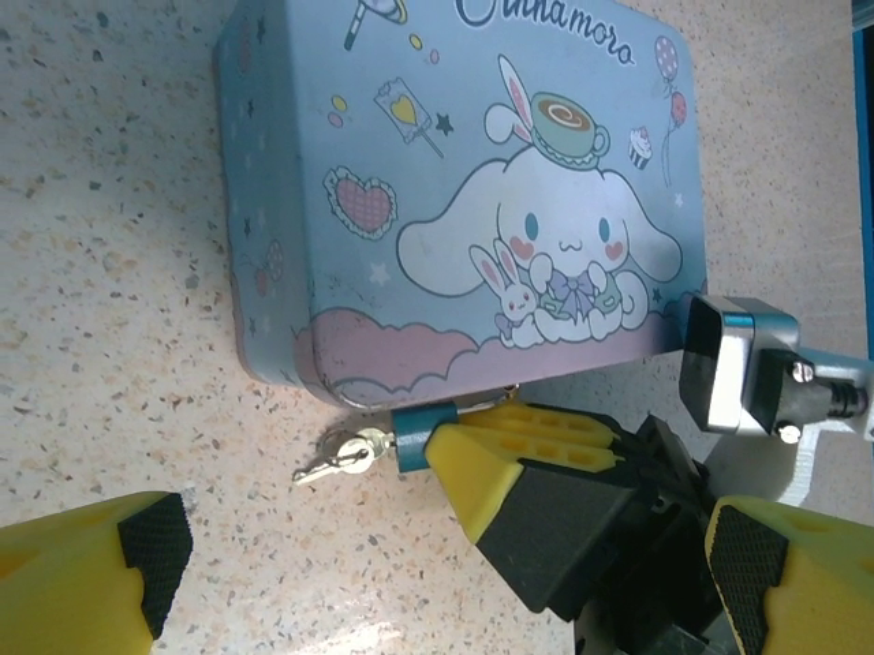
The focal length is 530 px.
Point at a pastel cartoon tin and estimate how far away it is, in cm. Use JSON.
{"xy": [464, 191], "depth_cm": 14.5}
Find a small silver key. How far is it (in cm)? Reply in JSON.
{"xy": [337, 456], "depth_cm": 20.2}
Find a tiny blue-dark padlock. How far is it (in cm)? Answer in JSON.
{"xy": [418, 435], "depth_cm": 20.1}
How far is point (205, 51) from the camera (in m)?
0.18
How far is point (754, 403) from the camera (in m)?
0.16
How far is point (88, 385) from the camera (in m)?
0.16
